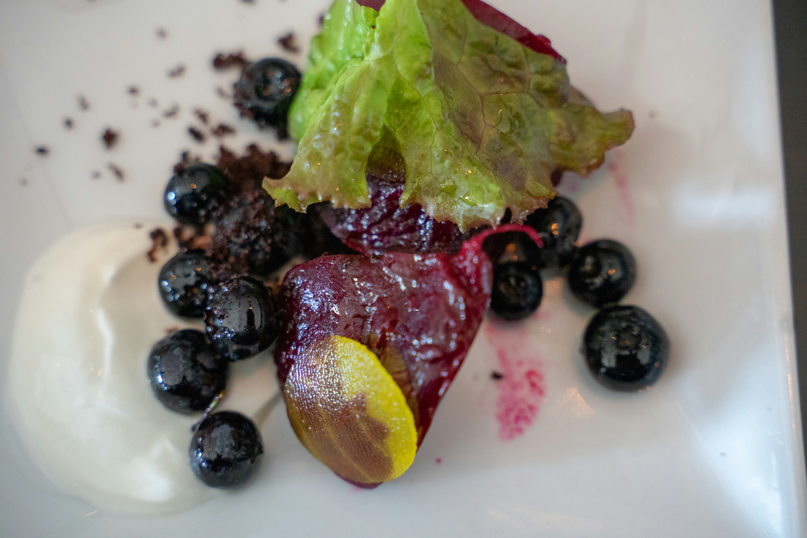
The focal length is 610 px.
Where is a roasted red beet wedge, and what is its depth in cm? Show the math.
Position in the image: (389, 328)
Opposite edges: (299, 435), (510, 224)
Size in the image = √((510 - 299)² + (435 - 224)²) = 298 px
Physical size ≈ 4.6 cm
Depth = focal length × physical size / size in the image = 610 × 4.6 / 298 = 9.4 cm
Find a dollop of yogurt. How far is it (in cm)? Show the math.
Position in the image: (107, 375)
Opposite edges: (73, 232), (146, 513)
Size in the image = √((146 - 73)² + (513 - 232)²) = 290 px
Physical size ≈ 4.6 cm
Depth = focal length × physical size / size in the image = 610 × 4.6 / 290 = 9.7 cm
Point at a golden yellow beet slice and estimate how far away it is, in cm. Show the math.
Position in the image: (349, 410)
Opposite edges: (306, 349), (396, 477)
Size in the image = √((396 - 306)² + (477 - 349)²) = 156 px
Physical size ≈ 2.3 cm
Depth = focal length × physical size / size in the image = 610 × 2.3 / 156 = 9.0 cm
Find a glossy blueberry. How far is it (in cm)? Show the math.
Position in the image: (625, 348)
Opposite edges: (595, 315), (656, 380)
Size in the image = √((656 - 595)² + (380 - 315)²) = 89 px
Physical size ≈ 1.5 cm
Depth = focal length × physical size / size in the image = 610 × 1.5 / 89 = 10.3 cm
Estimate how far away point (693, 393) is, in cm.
10.5
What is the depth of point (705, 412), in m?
0.104
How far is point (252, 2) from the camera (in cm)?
11.8
